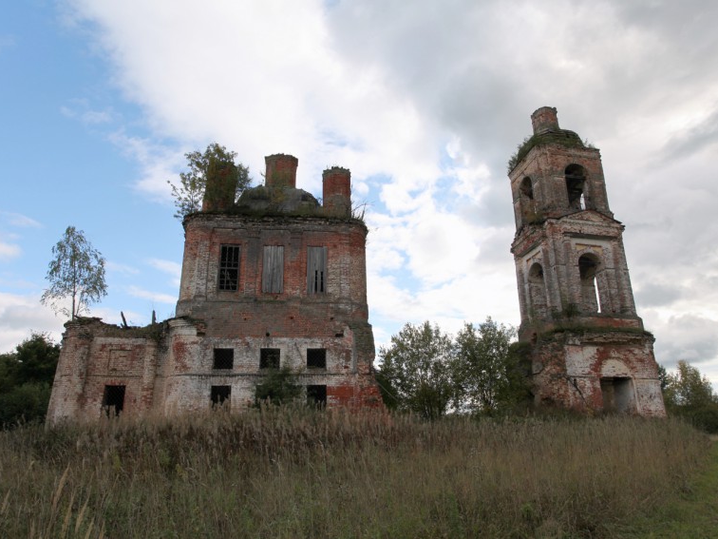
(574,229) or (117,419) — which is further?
(574,229)

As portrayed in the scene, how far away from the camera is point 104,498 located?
215 inches

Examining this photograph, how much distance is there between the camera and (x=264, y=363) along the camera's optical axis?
18.4m

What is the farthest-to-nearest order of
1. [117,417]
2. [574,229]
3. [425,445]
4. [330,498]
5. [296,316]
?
[574,229], [296,316], [117,417], [425,445], [330,498]

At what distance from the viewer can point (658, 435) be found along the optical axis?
11962mm

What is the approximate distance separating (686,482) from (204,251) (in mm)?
16861

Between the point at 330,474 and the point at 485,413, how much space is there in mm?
13083

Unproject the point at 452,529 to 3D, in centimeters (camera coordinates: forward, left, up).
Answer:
(543, -103, -287)

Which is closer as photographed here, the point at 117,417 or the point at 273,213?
the point at 117,417

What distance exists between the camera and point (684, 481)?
364 inches

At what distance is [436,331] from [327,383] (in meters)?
6.23

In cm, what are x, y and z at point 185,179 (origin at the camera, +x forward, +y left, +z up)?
(2096, 743, 386)

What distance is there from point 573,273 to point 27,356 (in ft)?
121

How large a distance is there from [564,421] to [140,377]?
1499cm

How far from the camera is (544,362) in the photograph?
20954 millimetres

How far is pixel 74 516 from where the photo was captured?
5.03 meters

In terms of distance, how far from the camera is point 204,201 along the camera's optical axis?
20830mm

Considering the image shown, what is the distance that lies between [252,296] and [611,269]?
54.1 feet

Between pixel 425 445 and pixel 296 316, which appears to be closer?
pixel 425 445

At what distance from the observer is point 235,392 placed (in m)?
17.7

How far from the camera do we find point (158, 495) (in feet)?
18.9

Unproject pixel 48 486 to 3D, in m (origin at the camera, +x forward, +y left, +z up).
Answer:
(5.95, 3.79, -2.64)

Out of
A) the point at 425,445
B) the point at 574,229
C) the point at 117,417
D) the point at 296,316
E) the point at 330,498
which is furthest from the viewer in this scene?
the point at 574,229
